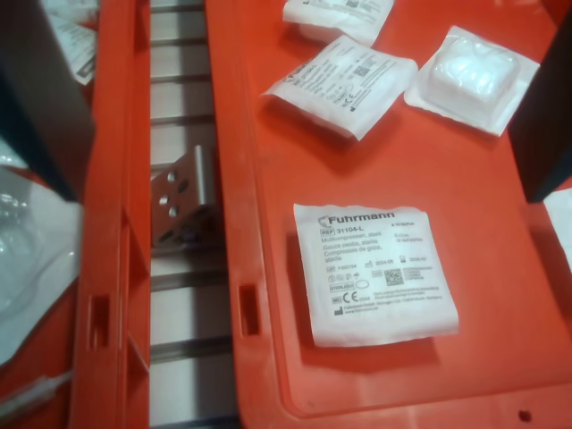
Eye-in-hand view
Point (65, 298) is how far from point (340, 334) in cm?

14.5 centimeters.

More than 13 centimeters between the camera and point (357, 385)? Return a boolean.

True

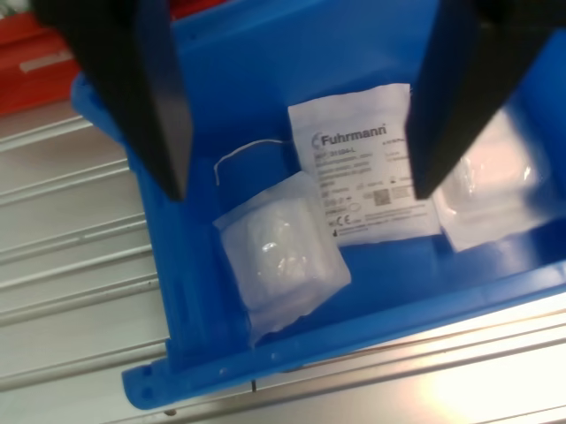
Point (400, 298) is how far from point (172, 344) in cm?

12.9 centimeters.

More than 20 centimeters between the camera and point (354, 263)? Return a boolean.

True

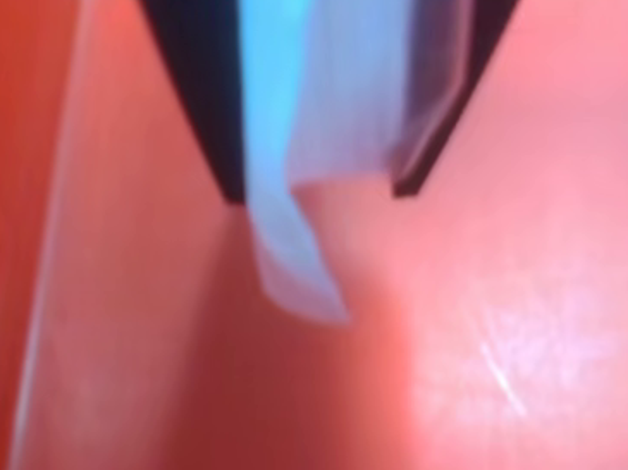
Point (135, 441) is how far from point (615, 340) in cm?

6.4 centimeters.

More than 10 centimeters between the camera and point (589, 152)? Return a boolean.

True

